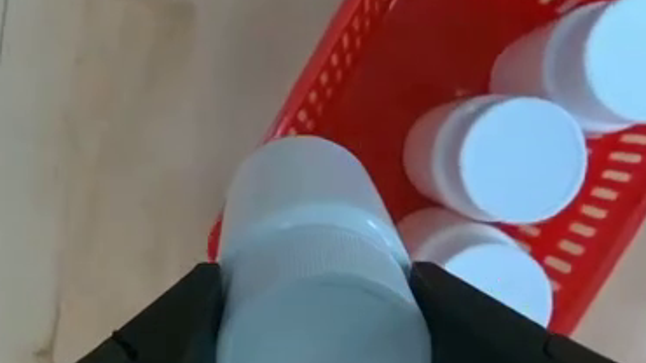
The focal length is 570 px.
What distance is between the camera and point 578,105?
16.9 centimetres

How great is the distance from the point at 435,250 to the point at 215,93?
0.367ft

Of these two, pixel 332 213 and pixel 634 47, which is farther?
pixel 634 47

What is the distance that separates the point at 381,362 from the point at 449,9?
0.174 m

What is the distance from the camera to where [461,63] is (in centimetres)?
23.1

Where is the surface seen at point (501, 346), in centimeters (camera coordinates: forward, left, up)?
(7.5, -2.3, -2.1)

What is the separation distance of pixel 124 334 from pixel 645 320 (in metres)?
0.237

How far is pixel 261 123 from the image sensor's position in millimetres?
231

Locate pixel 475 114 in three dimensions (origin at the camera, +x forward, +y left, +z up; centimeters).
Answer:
(16.5, -4.3, 1.9)

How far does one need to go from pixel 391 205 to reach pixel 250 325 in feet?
0.500

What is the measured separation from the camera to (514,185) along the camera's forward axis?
0.163 metres

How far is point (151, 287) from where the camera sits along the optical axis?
0.763ft

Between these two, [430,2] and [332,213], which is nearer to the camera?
[332,213]

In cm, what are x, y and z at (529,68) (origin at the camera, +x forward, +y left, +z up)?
(18.9, -6.6, 3.6)

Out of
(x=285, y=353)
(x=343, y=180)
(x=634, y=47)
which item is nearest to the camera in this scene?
(x=285, y=353)

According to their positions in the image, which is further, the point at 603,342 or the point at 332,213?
the point at 603,342

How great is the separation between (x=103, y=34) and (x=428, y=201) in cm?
14.8

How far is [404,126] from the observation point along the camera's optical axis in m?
0.232

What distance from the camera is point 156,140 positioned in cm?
22.9

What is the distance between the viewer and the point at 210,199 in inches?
9.12

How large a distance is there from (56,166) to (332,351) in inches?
7.16

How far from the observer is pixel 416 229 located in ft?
0.651

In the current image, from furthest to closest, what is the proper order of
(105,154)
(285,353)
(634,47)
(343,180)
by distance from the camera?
1. (105,154)
2. (634,47)
3. (343,180)
4. (285,353)
